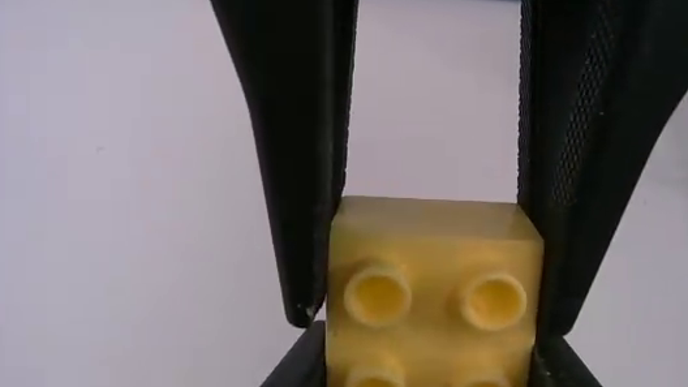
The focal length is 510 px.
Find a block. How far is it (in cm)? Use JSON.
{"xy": [430, 295], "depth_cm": 7.5}
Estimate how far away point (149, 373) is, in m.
0.278
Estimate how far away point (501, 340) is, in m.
0.077
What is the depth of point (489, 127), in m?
0.395
